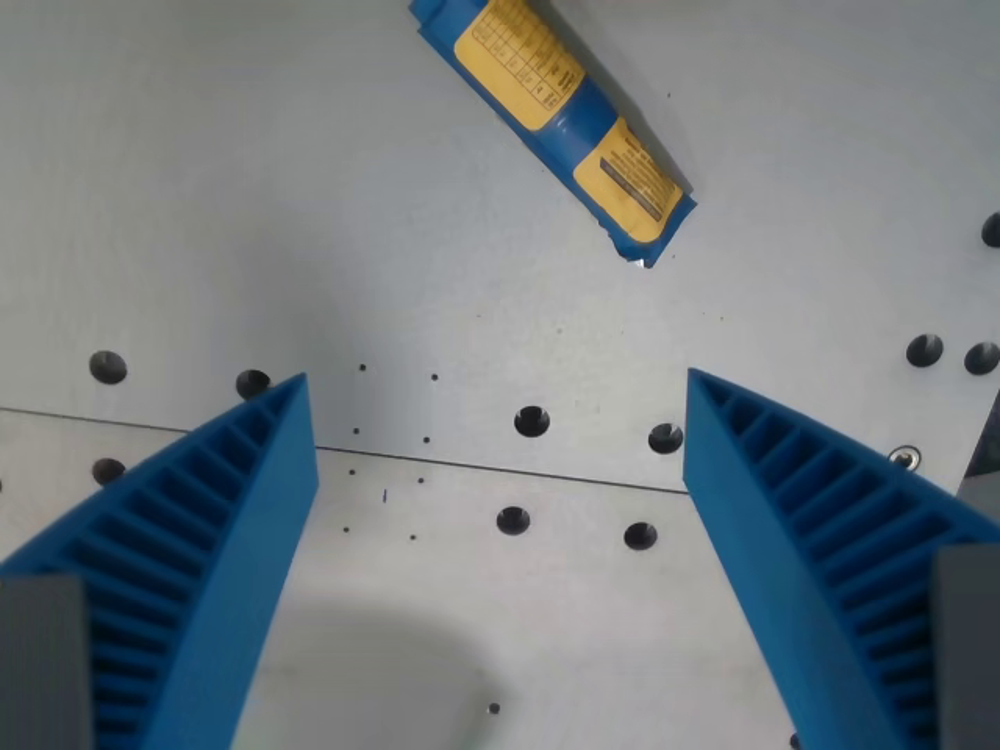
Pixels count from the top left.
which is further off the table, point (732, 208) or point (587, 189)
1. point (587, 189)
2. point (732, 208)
1

